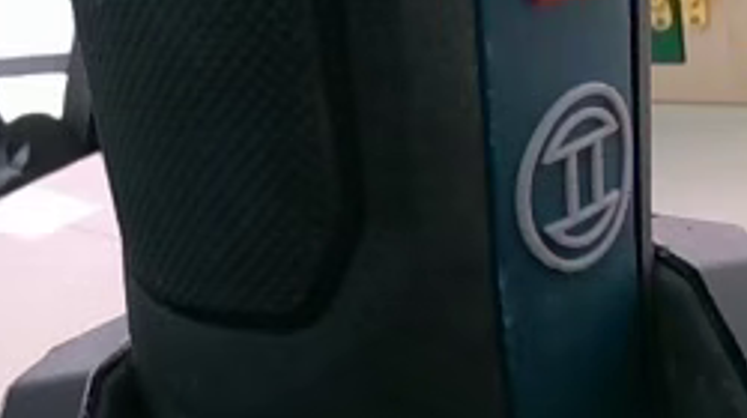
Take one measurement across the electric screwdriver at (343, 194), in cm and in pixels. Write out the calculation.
Actual size ≈ 3.4 cm
Endpoints: (116, 204), (645, 182)
Size in pixels = √((645 − 116)² + (204 − 182)²) = 529 px
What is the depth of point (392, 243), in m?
0.066
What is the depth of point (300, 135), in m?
0.065
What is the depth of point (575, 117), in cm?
6.8
